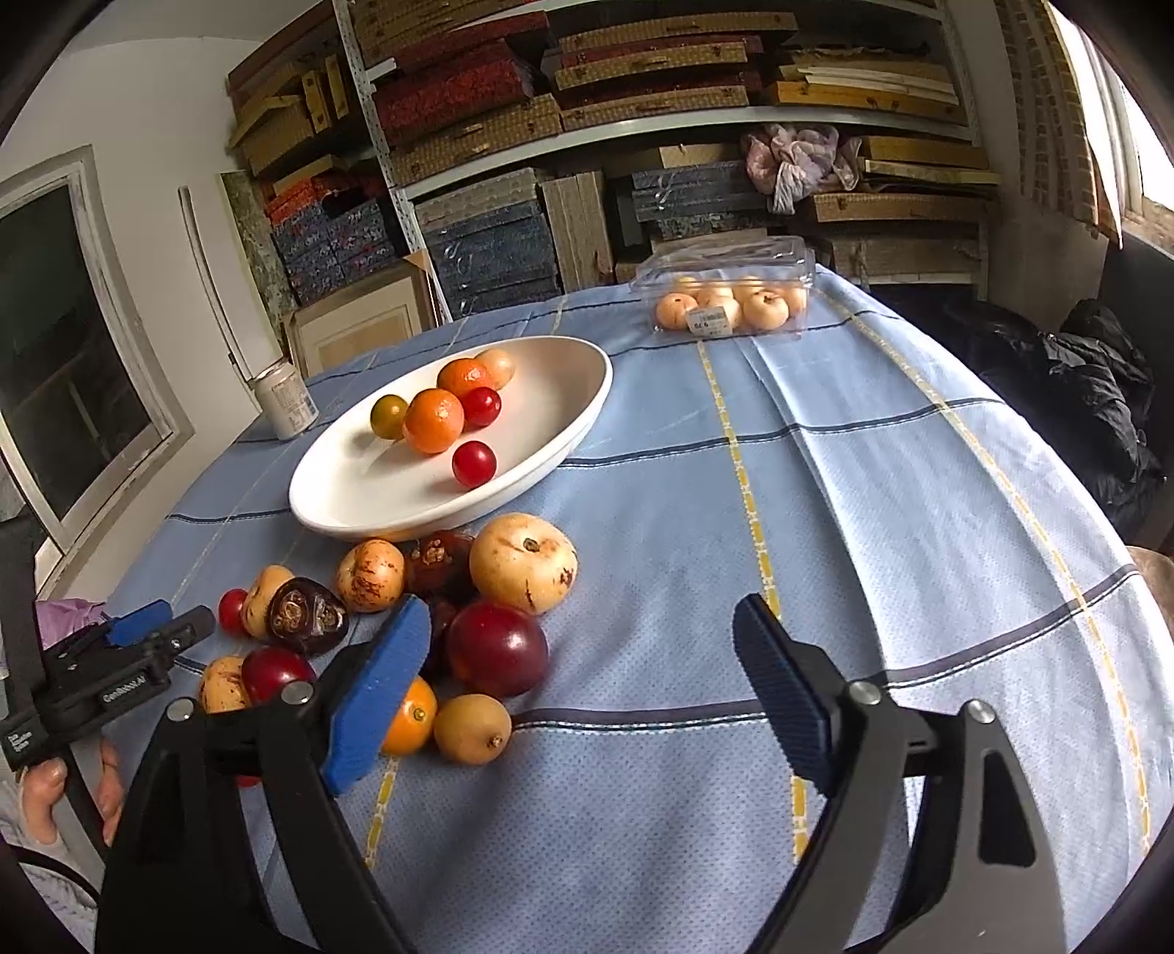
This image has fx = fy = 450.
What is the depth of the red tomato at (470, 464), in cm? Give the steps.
True size: about 2.8 cm
Endpoints: (453, 473), (493, 453)
Size in the image = sqrt((493 - 453)^2 + (473 - 453)^2) = 45 px
Distance from the camera = focal length * true size / size in the image = 450 * 2.8 / 45 = 28.0 cm
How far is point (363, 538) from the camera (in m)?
0.226
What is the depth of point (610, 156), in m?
1.109
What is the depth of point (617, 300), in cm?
53.2
